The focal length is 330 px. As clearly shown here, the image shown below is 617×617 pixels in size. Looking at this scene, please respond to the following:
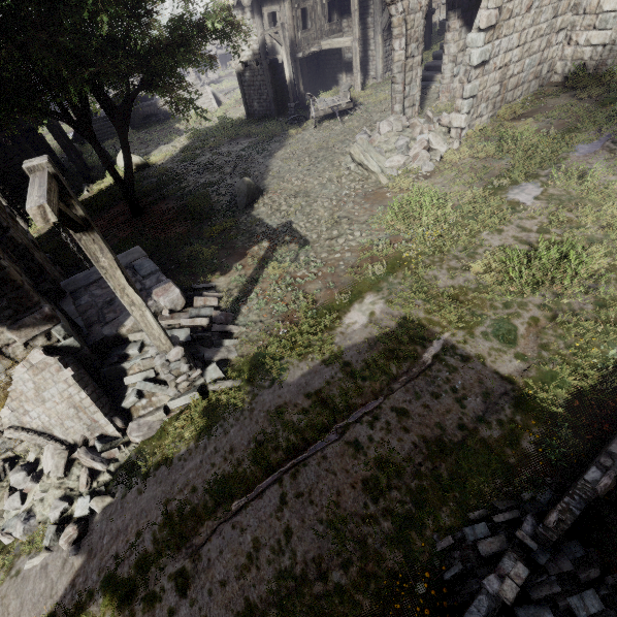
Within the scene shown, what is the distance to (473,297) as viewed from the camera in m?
6.98

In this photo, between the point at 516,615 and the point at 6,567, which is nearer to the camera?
the point at 516,615

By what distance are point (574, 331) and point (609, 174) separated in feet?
17.9

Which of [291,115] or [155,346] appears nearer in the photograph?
[155,346]

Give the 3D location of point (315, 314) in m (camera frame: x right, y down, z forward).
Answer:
(0.15, 0.14, 7.77)

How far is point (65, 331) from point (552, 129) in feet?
47.4

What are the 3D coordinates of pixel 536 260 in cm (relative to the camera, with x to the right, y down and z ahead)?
(450, -94, 663)

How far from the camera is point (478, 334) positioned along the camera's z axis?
634cm

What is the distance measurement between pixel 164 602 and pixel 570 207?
36.6 ft

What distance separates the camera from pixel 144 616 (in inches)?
176

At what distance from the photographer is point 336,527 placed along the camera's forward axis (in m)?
4.65

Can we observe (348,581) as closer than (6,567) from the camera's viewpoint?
Yes

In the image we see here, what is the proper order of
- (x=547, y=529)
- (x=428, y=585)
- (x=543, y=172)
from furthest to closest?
(x=543, y=172), (x=428, y=585), (x=547, y=529)

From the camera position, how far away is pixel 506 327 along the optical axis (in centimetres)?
629

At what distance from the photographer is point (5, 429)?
6241 mm

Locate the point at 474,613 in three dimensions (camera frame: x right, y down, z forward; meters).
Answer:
(1.75, 3.23, 3.43)

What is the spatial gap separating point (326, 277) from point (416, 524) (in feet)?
18.8

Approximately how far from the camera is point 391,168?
37.4 feet

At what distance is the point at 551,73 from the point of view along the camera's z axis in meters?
12.9

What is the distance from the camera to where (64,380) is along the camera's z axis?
6251mm

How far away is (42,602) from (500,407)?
769 cm

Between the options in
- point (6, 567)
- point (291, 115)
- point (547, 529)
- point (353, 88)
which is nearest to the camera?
point (547, 529)

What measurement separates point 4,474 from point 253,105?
24.0m
